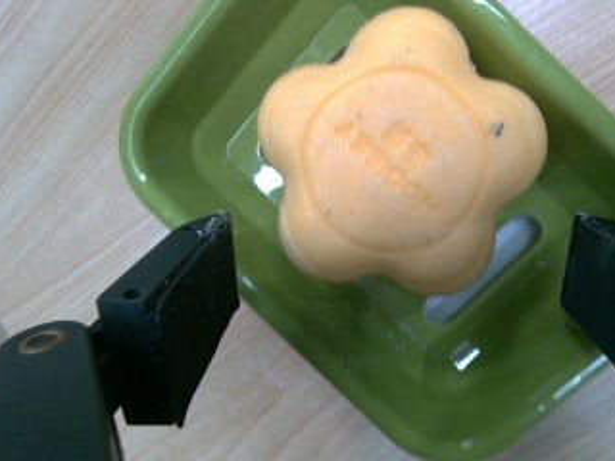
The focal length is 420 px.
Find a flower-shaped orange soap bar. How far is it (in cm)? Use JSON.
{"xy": [404, 141], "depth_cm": 8.2}
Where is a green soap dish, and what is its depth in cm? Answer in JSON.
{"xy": [454, 381], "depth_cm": 12.7}
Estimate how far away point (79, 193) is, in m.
0.149
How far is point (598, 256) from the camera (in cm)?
8.3
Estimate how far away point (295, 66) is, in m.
0.119
